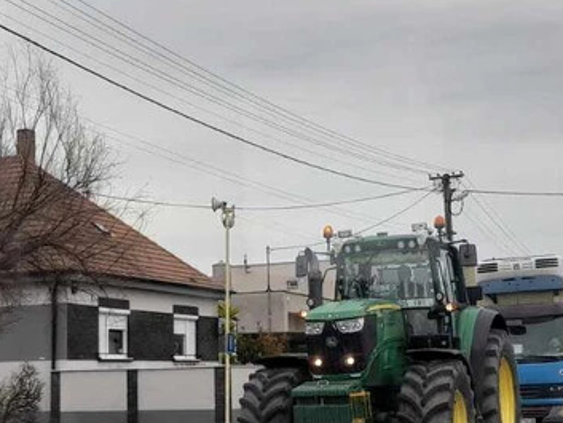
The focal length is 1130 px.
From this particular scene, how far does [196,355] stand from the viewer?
113 ft

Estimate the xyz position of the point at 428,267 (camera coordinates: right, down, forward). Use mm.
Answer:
(1885, 723, 14663)

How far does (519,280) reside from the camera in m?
22.0

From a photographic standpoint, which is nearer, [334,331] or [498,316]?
[334,331]

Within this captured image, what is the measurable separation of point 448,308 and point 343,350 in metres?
2.01

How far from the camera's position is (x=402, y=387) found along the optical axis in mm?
12938

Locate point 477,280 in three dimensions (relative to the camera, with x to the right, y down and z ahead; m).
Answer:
(4.06, 1.43, 23.66)

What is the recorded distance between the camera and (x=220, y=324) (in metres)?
36.2

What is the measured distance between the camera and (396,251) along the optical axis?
14683mm

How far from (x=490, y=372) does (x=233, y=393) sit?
13.7m

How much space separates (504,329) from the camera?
16.8 m

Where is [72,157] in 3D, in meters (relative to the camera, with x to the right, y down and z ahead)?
(-3.63, -0.94, 19.56)

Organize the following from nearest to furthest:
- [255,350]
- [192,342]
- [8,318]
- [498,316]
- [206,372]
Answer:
[498,316] < [8,318] < [206,372] < [192,342] < [255,350]

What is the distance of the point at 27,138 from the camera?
18711mm

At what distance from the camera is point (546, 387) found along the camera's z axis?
19.9 metres

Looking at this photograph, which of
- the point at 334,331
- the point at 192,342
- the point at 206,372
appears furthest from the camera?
the point at 192,342

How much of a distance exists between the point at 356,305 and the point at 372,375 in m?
0.88

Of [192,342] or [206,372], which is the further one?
[192,342]

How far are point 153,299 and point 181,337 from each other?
1857 mm

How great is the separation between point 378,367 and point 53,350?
57.2 feet

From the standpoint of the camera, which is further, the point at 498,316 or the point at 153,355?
the point at 153,355

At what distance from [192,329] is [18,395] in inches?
629

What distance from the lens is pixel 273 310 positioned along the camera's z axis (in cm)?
5947
